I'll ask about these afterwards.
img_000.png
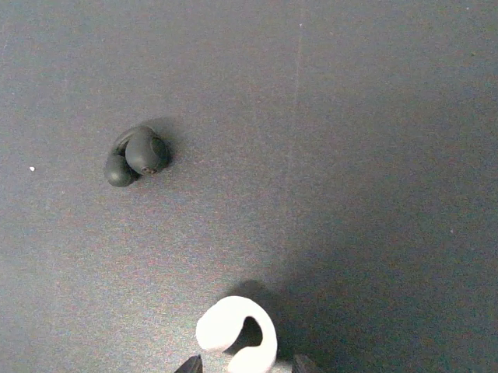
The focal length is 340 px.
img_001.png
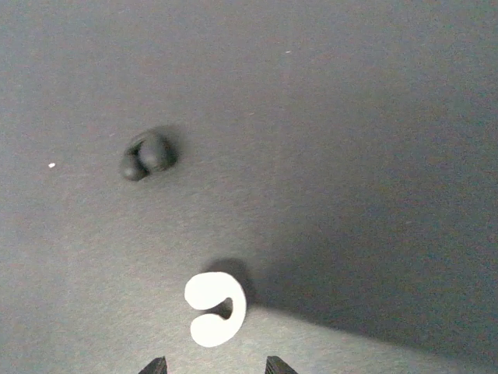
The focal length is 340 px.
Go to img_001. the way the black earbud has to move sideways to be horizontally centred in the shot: right.
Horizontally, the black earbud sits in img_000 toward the left.
